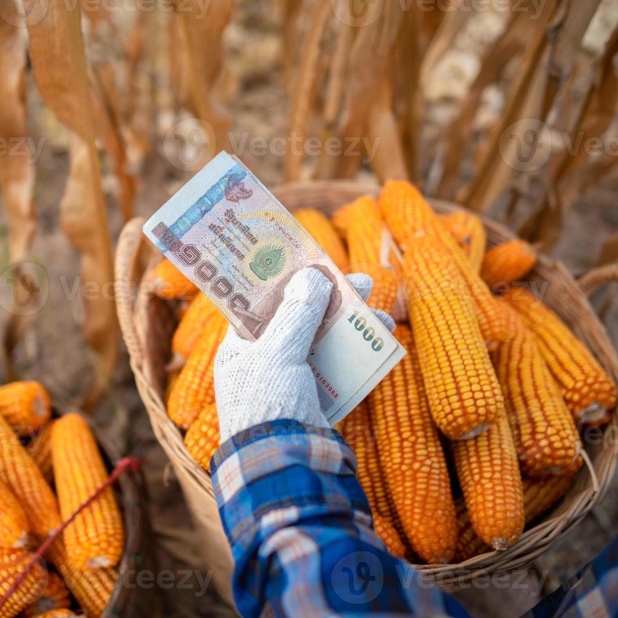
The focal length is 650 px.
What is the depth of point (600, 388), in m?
0.488
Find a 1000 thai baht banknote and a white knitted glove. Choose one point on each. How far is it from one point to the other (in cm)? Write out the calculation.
1000 thai baht banknote: at (260, 273), depth ≈ 40.5 cm
White knitted glove: at (278, 360), depth ≈ 37.1 cm
Gap in the image plane ≈ 5.3 cm
Depth gap = 40.5 - 37.1 = 3.4 cm
Distance = sqrt(gap in the image plane^2 + depth gap^2) = sqrt(5.3^2 + 3.4^2) = 6.3 cm
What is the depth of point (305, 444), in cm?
33.9
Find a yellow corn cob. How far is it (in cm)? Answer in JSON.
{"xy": [413, 458], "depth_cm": 44.5}
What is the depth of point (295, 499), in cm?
32.2
